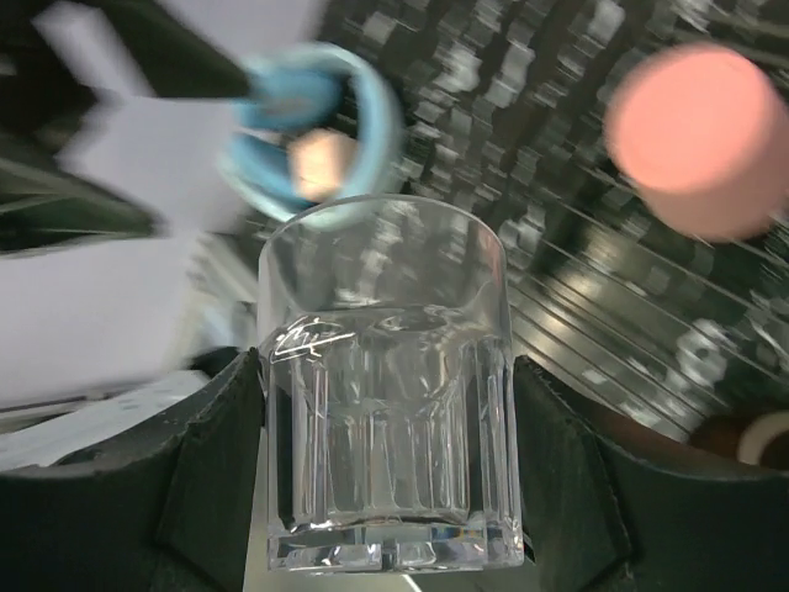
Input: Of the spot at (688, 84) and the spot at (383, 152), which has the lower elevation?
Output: The spot at (383, 152) is lower.
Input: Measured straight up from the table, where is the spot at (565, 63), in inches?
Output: It's 0 in up.
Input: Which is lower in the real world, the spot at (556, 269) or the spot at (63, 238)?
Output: The spot at (556, 269) is lower.
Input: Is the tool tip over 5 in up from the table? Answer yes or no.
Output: Yes.
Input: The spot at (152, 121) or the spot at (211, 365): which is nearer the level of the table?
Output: It's the spot at (152, 121).
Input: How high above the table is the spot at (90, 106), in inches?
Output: Its height is 11 in.
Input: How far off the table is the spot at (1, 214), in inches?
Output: Its height is 13 in.
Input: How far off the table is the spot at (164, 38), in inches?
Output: It's 11 in up.
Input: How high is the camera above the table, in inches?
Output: It's 15 in up.
